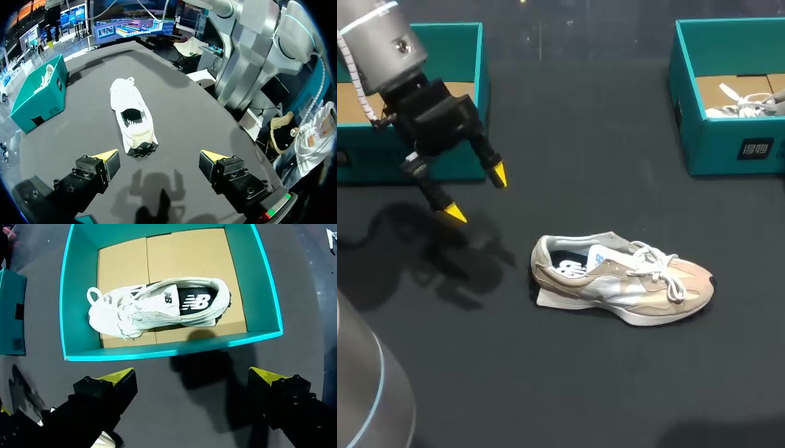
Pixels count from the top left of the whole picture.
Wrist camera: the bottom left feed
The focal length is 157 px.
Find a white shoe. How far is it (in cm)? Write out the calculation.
Pixel: (159, 303)
Edge pixels: (157, 282), (162, 327)
Size in pixels = √((162 − 157)² + (327 − 282)²) = 45 px
True size ≈ 7.5 cm
Depth = focal length × true size ÷ size in pixels = 157 × 7.5 ÷ 45 = 26.2 cm
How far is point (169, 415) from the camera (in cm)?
32.1
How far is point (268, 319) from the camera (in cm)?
24.5
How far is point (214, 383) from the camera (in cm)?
33.6
